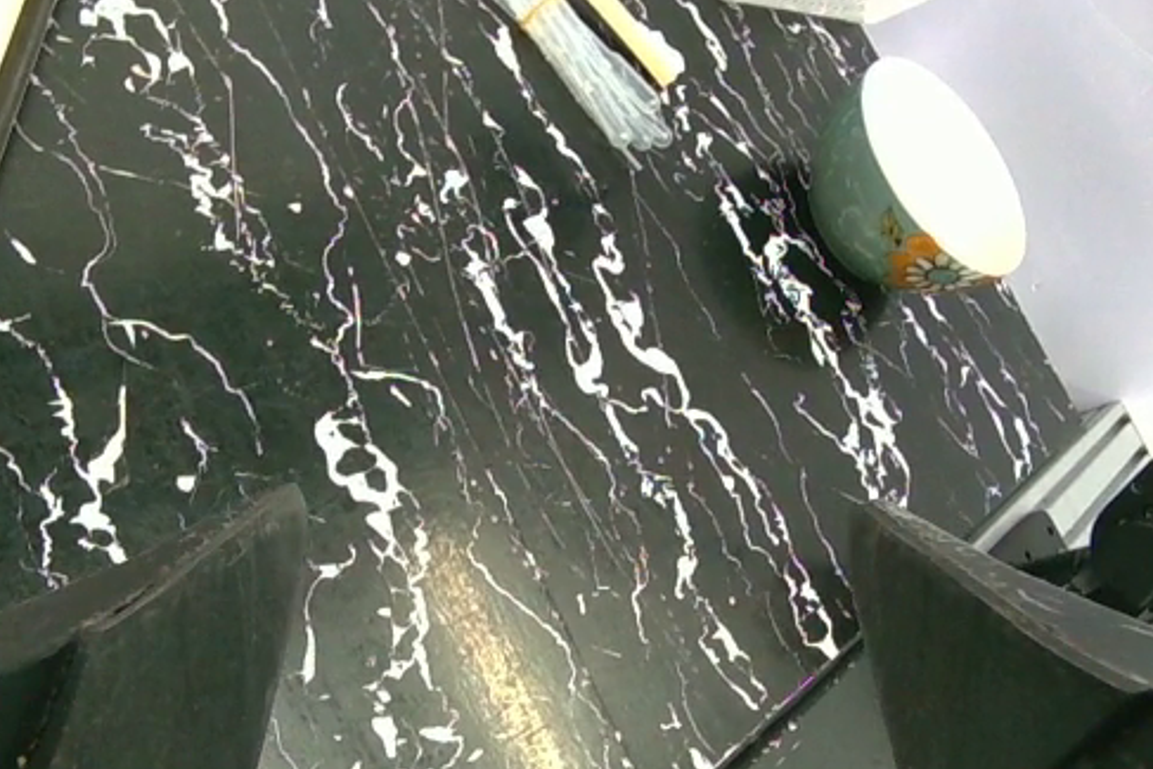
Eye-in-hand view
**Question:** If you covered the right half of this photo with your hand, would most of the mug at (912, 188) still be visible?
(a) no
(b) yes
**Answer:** (a)

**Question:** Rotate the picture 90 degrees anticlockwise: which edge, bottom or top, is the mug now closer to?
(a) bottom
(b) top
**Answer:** (b)

